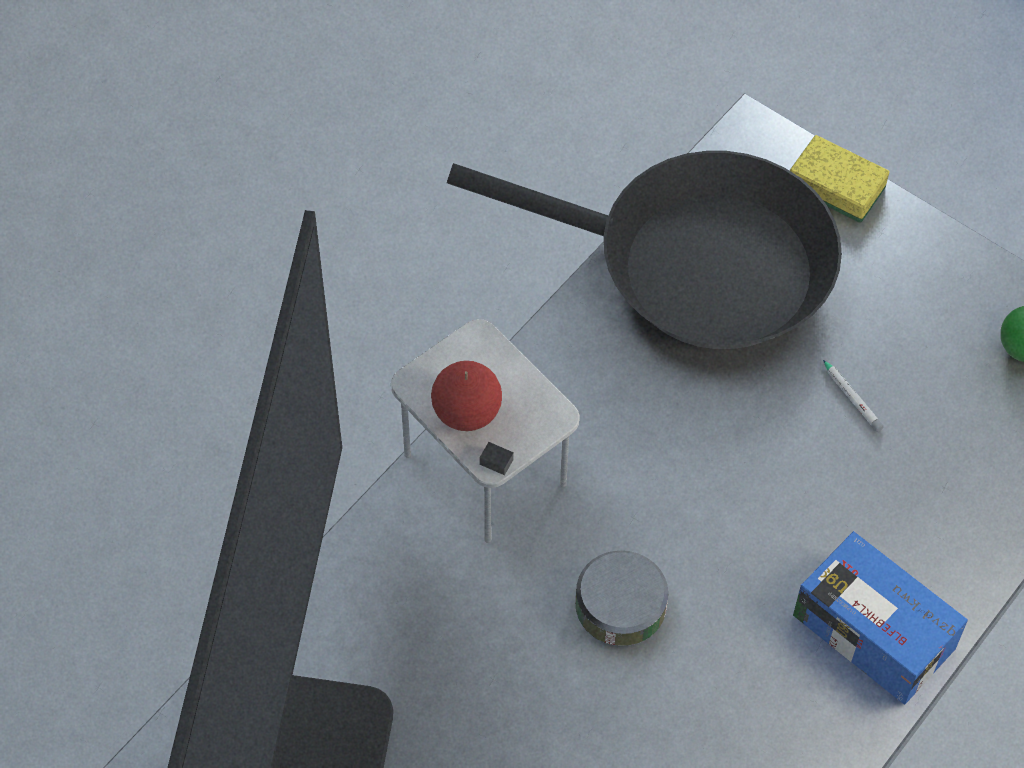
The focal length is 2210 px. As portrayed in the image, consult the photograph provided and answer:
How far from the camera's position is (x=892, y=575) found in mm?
2009

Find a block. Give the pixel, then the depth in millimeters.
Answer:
[496,458], 1980 millimeters

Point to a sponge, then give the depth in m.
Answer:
[841, 177], 2.292 m

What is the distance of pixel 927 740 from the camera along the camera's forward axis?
273.6 cm

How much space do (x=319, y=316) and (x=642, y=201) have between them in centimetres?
57.8

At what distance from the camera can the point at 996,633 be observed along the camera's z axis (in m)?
2.813

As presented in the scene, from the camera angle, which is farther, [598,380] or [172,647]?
[172,647]

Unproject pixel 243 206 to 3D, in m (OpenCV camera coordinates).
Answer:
(-0.384, -0.254, 3.159)

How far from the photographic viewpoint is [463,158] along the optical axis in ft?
10.521

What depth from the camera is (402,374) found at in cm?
204.1

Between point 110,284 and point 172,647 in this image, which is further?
point 110,284

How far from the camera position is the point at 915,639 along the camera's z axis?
6.482 feet

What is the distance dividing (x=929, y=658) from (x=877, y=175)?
56.5 cm

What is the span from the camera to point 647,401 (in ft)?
7.153

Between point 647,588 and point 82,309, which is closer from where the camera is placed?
point 647,588

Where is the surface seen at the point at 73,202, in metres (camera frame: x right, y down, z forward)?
(-0.627, -0.260, 3.161)

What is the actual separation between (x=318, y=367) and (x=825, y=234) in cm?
65.2

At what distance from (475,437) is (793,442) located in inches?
13.49

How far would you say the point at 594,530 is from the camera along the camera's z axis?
2.104 metres
